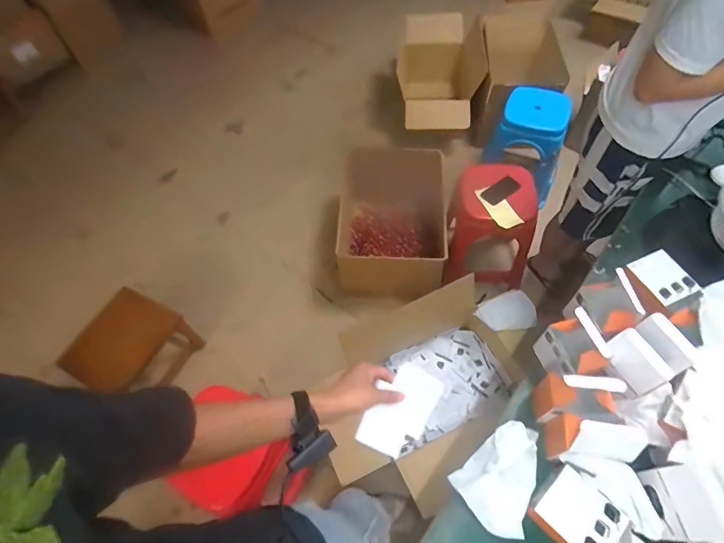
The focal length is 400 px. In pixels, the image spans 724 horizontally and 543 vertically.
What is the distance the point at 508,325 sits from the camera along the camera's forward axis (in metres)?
1.387

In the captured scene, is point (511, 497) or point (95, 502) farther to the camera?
point (511, 497)

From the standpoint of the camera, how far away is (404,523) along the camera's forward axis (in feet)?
4.095

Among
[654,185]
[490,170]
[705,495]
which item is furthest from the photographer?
[490,170]

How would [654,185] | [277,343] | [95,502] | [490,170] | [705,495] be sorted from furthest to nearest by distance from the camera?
1. [277,343]
2. [490,170]
3. [654,185]
4. [705,495]
5. [95,502]

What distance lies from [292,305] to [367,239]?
0.433 metres

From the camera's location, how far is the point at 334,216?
1.738 meters

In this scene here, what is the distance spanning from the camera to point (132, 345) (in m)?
1.455

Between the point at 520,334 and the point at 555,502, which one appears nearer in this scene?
the point at 555,502

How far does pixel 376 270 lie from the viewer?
1.603 metres

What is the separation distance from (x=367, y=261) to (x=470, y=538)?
105.1 cm

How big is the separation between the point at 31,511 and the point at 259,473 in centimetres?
89.1

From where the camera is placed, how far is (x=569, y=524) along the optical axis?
2.091ft

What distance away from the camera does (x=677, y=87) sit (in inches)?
31.46

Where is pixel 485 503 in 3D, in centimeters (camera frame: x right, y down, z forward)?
(21.3, 39.9, 69.6)

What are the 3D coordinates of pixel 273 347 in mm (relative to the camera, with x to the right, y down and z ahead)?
(-368, 317, 1689)

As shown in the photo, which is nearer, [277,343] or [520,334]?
[520,334]

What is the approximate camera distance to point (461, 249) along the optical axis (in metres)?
1.535

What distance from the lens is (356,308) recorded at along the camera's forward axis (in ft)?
5.448

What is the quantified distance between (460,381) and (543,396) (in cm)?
71.9

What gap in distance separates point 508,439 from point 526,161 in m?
1.751

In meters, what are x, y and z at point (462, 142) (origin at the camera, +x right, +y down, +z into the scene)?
(0.516, -0.663, 2.071)

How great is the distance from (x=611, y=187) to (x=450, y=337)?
0.727m
